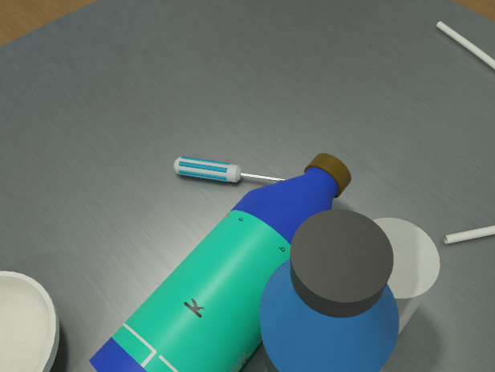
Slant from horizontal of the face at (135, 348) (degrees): 13 degrees
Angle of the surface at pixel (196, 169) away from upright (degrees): 39 degrees
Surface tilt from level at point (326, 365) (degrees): 68 degrees
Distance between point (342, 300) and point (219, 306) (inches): 4.7in
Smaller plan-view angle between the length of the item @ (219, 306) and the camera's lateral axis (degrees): 51 degrees
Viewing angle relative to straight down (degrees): 35 degrees
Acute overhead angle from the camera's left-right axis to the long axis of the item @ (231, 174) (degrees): 13 degrees
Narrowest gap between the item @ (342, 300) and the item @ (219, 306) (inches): 0.2in
